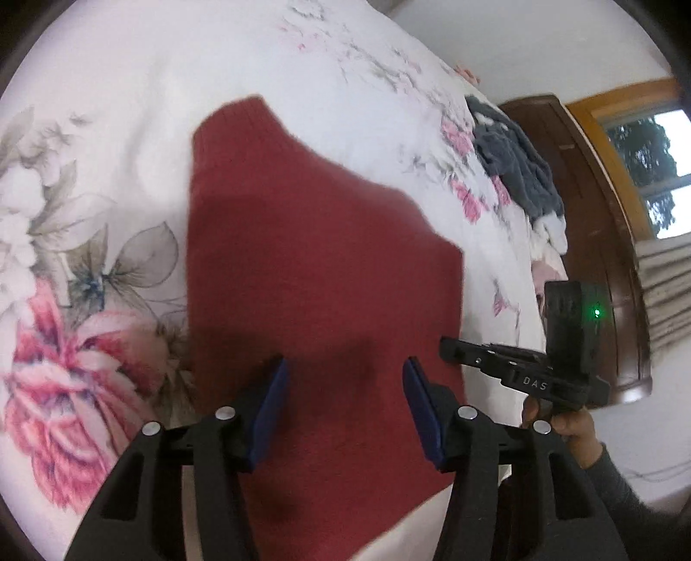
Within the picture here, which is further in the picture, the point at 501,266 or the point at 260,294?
the point at 501,266

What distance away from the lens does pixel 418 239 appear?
205 millimetres

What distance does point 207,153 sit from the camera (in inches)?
4.81

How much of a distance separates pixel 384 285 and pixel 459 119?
28.61 inches

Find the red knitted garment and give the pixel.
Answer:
(311, 242)

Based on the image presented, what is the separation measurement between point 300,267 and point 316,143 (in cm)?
15.5

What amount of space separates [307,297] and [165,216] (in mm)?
91

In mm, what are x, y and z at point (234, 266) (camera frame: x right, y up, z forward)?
(-52, 12, 115)

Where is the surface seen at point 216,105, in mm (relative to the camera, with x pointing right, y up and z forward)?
(-103, 149, 151)

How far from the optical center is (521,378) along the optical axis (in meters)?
0.138

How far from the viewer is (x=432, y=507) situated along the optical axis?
8.21 inches

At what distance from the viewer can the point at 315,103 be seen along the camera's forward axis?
245 mm

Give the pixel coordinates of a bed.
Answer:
(130, 86)

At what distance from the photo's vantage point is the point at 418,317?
7.40 inches

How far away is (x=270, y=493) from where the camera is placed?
9.6cm

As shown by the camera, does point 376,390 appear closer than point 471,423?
No

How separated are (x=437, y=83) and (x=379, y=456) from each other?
0.946 m

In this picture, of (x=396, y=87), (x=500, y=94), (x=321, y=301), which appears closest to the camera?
(x=321, y=301)

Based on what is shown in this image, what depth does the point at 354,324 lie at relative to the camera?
0.485 ft
